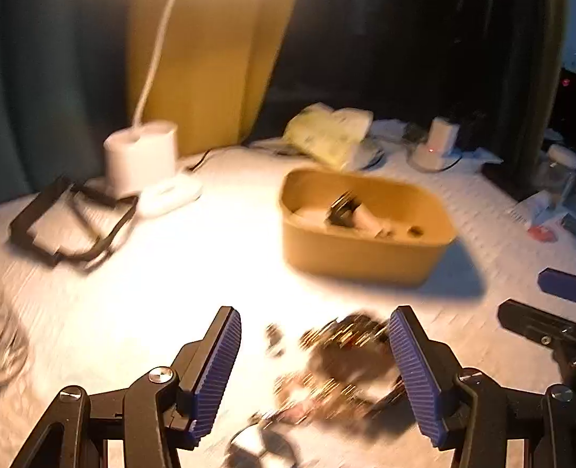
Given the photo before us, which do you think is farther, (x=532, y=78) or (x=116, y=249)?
(x=532, y=78)

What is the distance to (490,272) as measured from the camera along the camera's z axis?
0.309 m

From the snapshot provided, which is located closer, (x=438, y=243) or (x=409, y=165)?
(x=438, y=243)

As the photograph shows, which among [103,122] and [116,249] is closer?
[116,249]

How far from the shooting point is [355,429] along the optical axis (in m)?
0.174

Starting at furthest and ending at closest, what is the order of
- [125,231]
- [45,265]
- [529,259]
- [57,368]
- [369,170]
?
1. [369,170]
2. [529,259]
3. [125,231]
4. [45,265]
5. [57,368]

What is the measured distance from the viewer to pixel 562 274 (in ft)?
0.547

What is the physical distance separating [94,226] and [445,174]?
527mm

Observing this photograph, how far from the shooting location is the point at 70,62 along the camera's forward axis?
274 millimetres

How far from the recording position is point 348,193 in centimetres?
32.6

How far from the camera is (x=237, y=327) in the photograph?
0.385 ft

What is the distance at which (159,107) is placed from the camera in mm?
385

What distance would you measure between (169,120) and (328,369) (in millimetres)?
367

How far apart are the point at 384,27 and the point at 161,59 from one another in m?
0.950

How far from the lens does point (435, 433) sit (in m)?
0.064

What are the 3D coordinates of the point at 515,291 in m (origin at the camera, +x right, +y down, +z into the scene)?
(0.243, 0.064, 0.287)

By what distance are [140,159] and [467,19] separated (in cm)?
109.3

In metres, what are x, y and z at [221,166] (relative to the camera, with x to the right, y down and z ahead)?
(-0.094, -0.094, 0.446)

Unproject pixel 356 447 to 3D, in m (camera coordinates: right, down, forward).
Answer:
(0.038, 0.129, 0.163)

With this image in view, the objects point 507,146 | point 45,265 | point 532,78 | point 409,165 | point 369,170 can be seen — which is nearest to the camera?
point 45,265

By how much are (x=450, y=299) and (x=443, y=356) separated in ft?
0.717

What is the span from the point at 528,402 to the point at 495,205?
471 mm

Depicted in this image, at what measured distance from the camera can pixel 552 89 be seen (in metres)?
0.700
